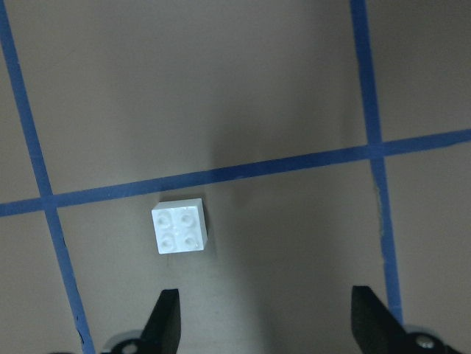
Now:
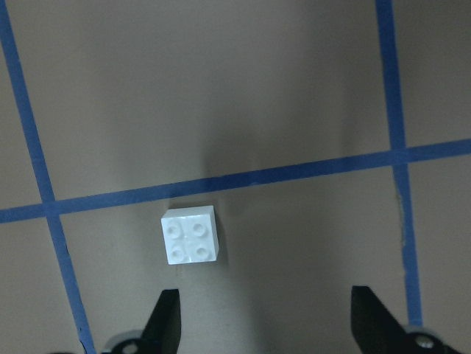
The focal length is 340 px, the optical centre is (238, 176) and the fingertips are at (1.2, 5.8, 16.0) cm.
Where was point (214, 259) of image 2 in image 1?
[202, 248]
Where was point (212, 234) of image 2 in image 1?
[199, 225]
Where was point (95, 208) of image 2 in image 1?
[90, 201]
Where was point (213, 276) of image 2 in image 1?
[202, 265]
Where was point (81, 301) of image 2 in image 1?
[78, 292]
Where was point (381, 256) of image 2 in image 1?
[361, 245]
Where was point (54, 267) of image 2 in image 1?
[52, 259]
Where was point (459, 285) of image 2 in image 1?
[435, 274]
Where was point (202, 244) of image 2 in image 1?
[190, 234]
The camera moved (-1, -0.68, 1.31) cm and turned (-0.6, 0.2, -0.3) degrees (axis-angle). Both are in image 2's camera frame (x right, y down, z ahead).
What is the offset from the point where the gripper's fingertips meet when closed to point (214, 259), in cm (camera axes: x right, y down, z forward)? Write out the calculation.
In image 1: (202, 248)
Lens distortion: small
With the camera's turn undone = (202, 248) rotated by (0.6, -0.2, 0.3) degrees = (201, 244)
Disparity in y = 244 - 259 = -15 px
Pixels from centre = 244 - 176 = 68 px
Depth = (focal length * move down - pixels from centre * move ahead) / disparity = (340 * (-0.68) - 68 * 1.31) / (-15) = (-231.2 - 89.08) / (-15) = -320.28 / (-15) = 21.4 cm
Right of the camera = (x - centre x) * depth / focal length = (214 - 238) * 21.4 / 340 = -1.5 cm
Down from the camera = (y - centre y) * depth / focal length = (259 - 176) * 21.4 / 340 = 5.2 cm
From the fingertips = (right, down, depth) - fingertips = (-1.5, 5.2, 21.4) - (1.2, 5.8, 16.0) = (-2.7, -0.6, 5.4) cm
Between the fingers? no
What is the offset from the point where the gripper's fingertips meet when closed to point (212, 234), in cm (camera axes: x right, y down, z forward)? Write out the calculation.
In image 1: (199, 225)
Lens distortion: small
With the camera's turn undone = (199, 225) rotated by (0.6, -0.2, 0.3) degrees = (198, 221)
Disparity in x = 198 - 212 = -14 px
Pixels from centre = 198 - 238 = -40 px
Depth = (focal length * move right - pixels from centre * move ahead) / disparity = (340 * (-1) - (-40) * 1.31) / (-14) = (-340 - (-52.4)) / (-14) = -287.6 / (-14) = 20.5 cm
Right of the camera = (x - centre x) * depth / focal length = (212 - 238) * 20.5 / 340 = -1.6 cm
Down from the camera = (y - centre y) * depth / focal length = (234 - 176) * 20.5 / 340 = 3.5 cm
From the fingertips = (right, down, depth) - fingertips = (-1.6, 3.5, 20.5) - (1.2, 5.8, 16.0) = (-2.8, -2.3, 4.5) cm
Between the fingers? no
